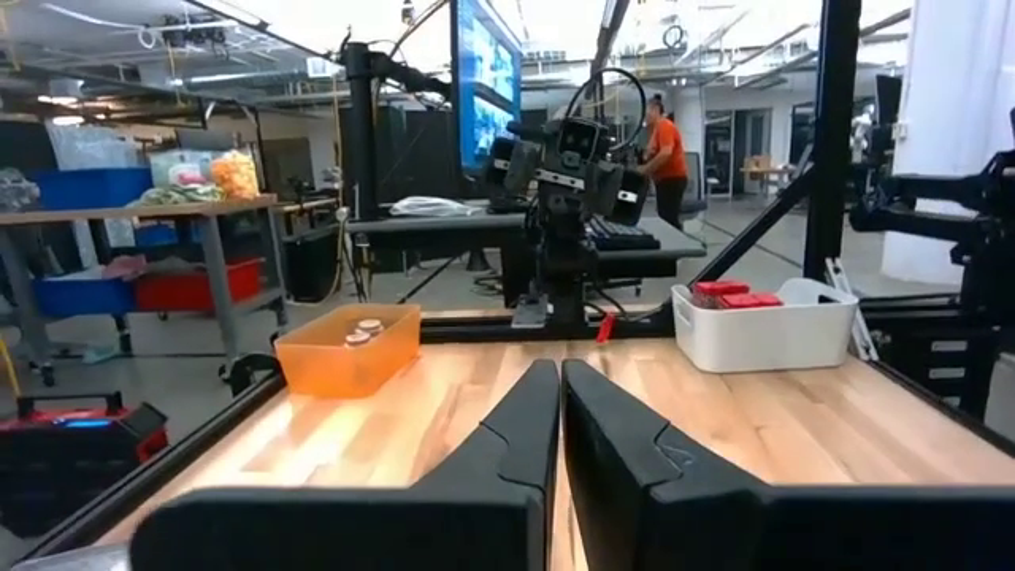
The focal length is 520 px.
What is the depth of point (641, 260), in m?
1.128
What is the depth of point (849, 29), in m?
0.658
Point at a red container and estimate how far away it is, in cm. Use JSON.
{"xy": [167, 292], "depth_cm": 314.8}
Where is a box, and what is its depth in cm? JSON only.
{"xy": [333, 371], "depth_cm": 61.5}
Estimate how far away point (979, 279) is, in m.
0.732
